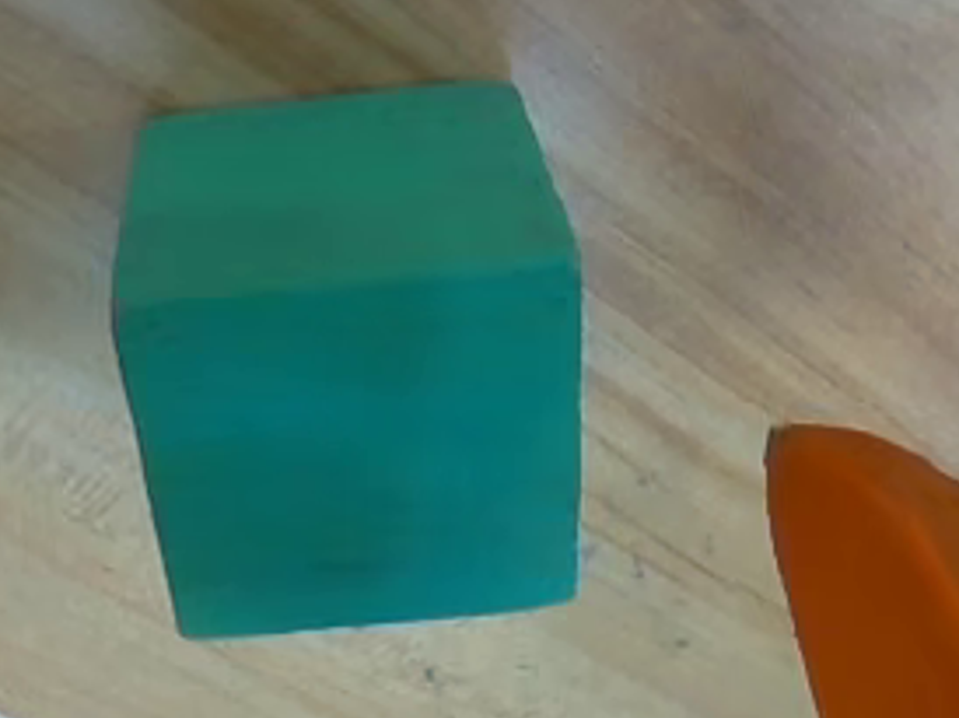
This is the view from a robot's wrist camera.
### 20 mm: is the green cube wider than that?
yes

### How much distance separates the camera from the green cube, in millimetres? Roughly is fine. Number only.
119

